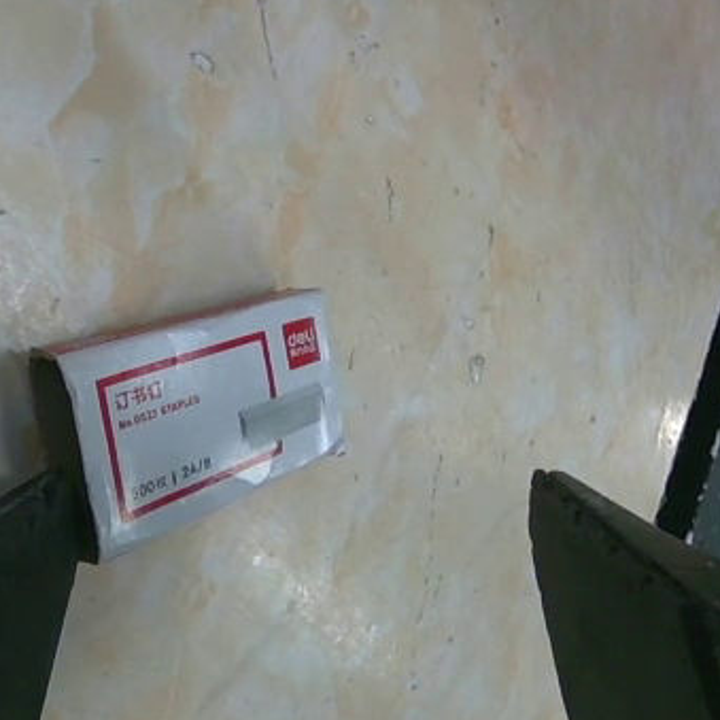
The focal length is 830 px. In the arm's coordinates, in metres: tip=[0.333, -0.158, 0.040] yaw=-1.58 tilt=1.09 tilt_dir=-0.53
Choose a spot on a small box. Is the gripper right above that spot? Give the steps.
Small box: pixel (175, 417)
Where the gripper would land: (225, 484)
Gap right in the image ≈ -0.013 m
Gap up in the image ≈ 0.014 m
Image right, in the arm's axes = (cos(yaw), sin(yaw)) = (cos(-1.58), sin(-1.58)) = (-0.009, -1.000)
Image up, in the arm's axes = (-sin(yaw), cos(yaw)) = (1.000, -0.009)
Move = gap right * image right + gap up * image up = -0.013 * (-0.009, -1.000) + 0.014 * (1.000, -0.009) = (0.014, 0.013) m
Target = tip + move = (0.333, -0.158) + (0.014, 0.013) = (0.347, -0.145) m
Distance to move = sqrt(0.014^2 + 0.013^2) = 0.019 m
Lined up (within 0.02 m)? 0.019 < 0.02, so yes
